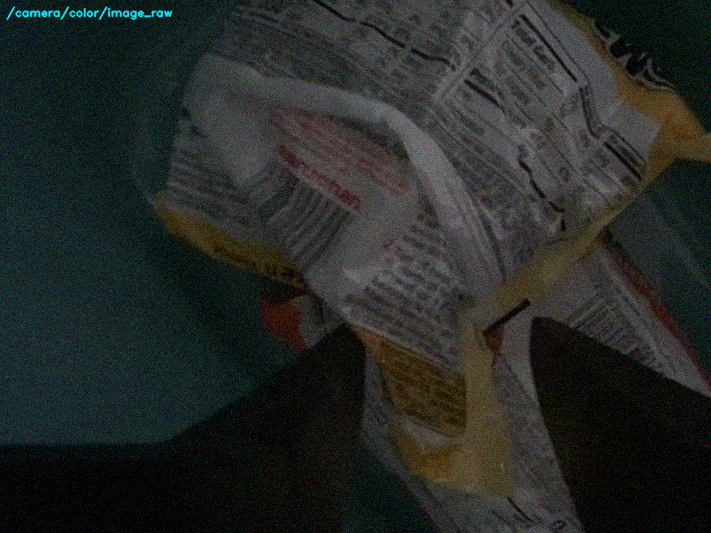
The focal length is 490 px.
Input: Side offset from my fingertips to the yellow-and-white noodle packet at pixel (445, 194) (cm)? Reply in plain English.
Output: Should be 0.5cm left.
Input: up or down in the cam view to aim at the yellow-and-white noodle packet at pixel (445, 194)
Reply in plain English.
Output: Up, toward the yellow-and-white noodle packet at pixel (445, 194).
